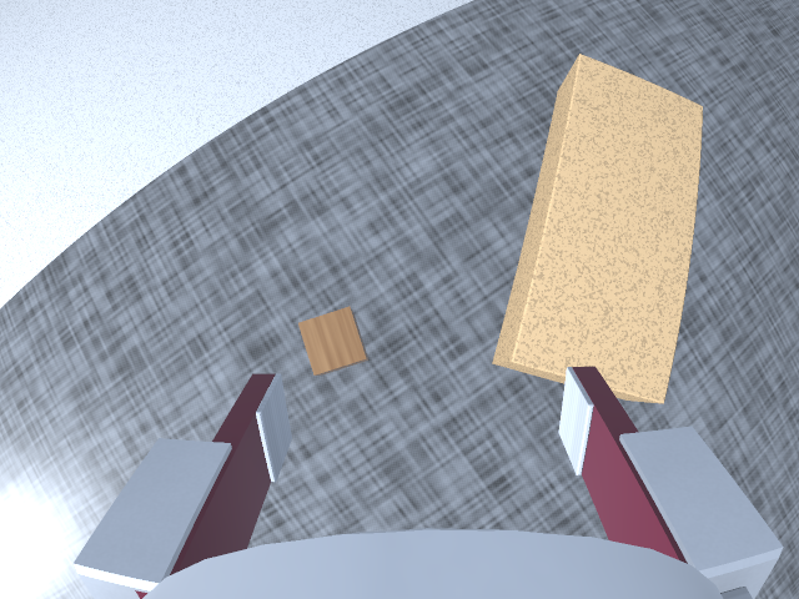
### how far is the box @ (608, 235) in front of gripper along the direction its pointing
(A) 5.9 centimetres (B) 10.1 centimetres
(B) 10.1 centimetres

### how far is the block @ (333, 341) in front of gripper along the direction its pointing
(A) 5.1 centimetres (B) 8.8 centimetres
(B) 8.8 centimetres

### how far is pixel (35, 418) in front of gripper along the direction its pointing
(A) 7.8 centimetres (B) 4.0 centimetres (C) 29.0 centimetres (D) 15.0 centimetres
(A) 7.8 centimetres

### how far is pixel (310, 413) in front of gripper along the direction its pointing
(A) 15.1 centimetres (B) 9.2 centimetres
(B) 9.2 centimetres

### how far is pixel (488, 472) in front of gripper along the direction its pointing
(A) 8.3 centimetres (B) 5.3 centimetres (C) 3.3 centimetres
(A) 8.3 centimetres

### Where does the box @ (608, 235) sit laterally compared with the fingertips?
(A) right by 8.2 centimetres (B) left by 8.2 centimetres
(A) right by 8.2 centimetres

